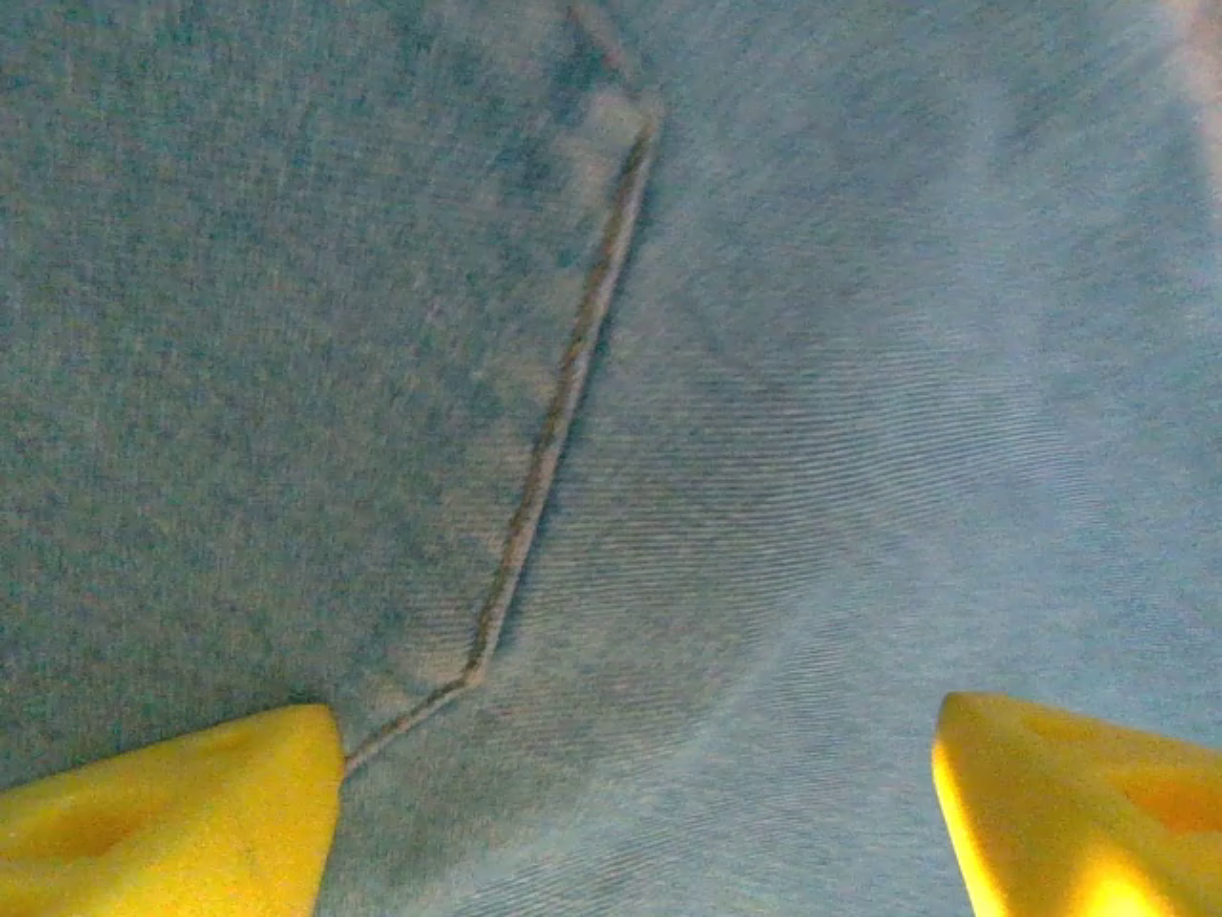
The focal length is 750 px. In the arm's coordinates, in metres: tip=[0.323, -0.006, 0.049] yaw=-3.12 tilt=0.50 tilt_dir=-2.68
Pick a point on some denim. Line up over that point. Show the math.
Denim: pixel (892, 463)
Going straight down, the gripper lands at: (558, 654)
Gap right in the image ≈ 0.070 m
Gap up in the image ≈ 0.021 m
Image right, in the arm's axes = (cos(yaw), sin(yaw)) = (cos(-3.12), sin(-3.12)) = (-1.000, -0.022)
Image up, in the arm's axes = (-sin(yaw), cos(yaw)) = (0.022, -1.000)
Move = gap right × image right + gap up × image up = 0.070 × (-1.000, -0.022) + 0.021 × (0.022, -1.000) = (-0.070, -0.023) m
New position = tip + move = (0.323, -0.006) + (-0.070, -0.023) = (0.253, -0.029) m
Distance to move = √((-0.070)² + (-0.023)²) = 0.074 m
Lined up before moving (within 0.02 m)? 0.074 ≥ 0.02, so no
